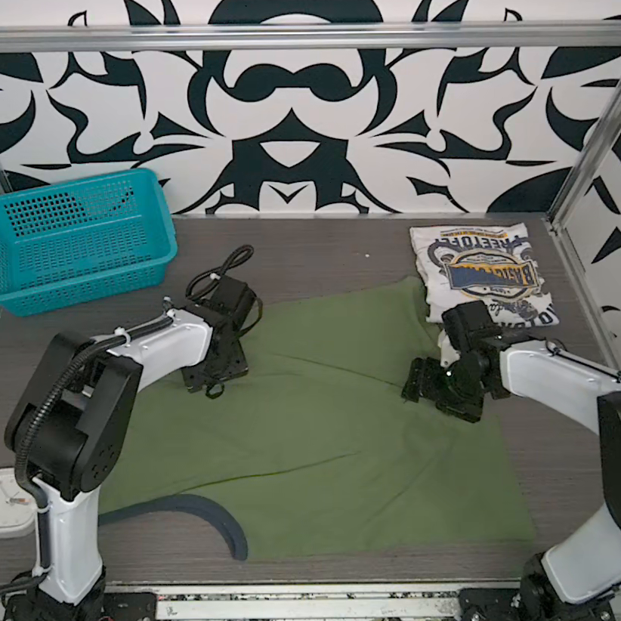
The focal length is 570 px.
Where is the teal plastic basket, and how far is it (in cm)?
(38, 248), 118.3 cm
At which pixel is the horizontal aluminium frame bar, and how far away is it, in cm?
(412, 36), 95.7 cm
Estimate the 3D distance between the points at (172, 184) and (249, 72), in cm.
30.5
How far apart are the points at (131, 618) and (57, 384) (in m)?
0.458
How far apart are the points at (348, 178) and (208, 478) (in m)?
0.680
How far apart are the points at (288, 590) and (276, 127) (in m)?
0.792
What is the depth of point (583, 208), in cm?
120.8
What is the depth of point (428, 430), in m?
0.923
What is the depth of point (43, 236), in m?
1.185
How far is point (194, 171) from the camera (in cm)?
118.4
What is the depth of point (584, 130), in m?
1.120
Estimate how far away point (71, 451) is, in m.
0.504
